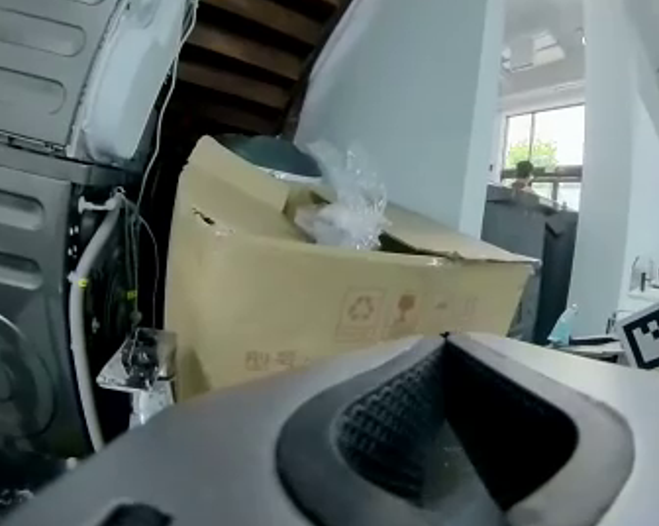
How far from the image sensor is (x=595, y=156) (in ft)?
3.138

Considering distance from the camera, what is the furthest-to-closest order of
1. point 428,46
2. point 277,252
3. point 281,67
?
1. point 281,67
2. point 428,46
3. point 277,252

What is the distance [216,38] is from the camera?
1504 mm

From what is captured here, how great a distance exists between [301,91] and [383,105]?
0.993 meters

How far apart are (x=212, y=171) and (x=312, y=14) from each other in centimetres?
141.5

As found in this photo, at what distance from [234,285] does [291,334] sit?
0.266 feet

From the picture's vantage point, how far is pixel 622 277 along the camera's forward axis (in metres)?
0.900

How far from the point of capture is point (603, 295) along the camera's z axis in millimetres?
978

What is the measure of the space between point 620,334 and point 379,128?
3.595 ft

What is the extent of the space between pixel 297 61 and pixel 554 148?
9.289 ft

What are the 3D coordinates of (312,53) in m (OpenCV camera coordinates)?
(-0.180, -1.245, 1.579)

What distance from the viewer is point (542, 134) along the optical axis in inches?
100.45

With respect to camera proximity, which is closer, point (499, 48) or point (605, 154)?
point (499, 48)

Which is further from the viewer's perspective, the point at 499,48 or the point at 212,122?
the point at 212,122

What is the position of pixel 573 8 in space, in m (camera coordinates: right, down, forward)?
(1.833, -2.033, 1.249)

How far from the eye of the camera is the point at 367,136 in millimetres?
1181

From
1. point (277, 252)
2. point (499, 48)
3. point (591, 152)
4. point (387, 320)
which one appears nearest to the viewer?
point (277, 252)

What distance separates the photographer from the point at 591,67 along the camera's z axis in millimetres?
898

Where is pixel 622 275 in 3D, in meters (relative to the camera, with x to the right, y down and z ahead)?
(1.241, 0.133, 0.897)

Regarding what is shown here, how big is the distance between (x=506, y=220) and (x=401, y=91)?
0.650 meters

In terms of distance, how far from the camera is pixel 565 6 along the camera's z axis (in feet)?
4.178

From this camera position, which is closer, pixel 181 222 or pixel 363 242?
pixel 181 222

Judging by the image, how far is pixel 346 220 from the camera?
1.411 ft
